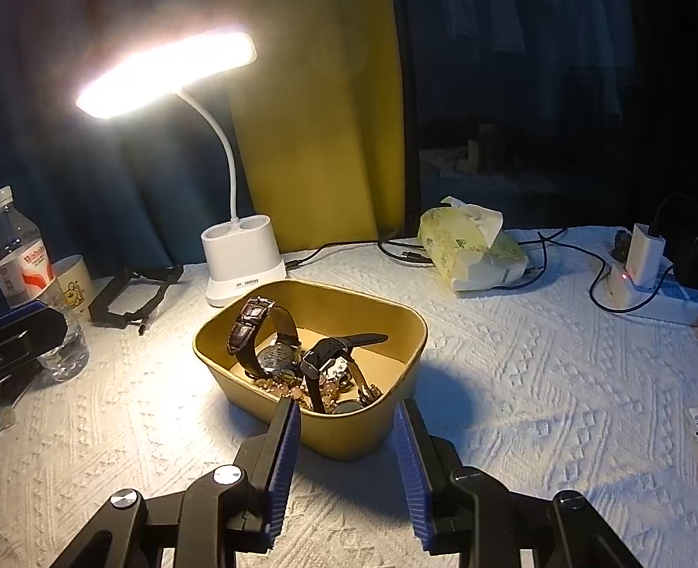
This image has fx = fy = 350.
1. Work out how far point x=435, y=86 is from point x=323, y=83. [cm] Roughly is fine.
~16 cm
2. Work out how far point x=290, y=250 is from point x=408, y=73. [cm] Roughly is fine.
~29 cm
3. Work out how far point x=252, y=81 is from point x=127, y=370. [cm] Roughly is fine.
~36 cm
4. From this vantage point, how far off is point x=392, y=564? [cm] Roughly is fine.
~14 cm
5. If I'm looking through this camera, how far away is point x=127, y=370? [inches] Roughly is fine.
~12 in
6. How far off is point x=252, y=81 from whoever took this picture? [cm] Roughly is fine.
~37 cm
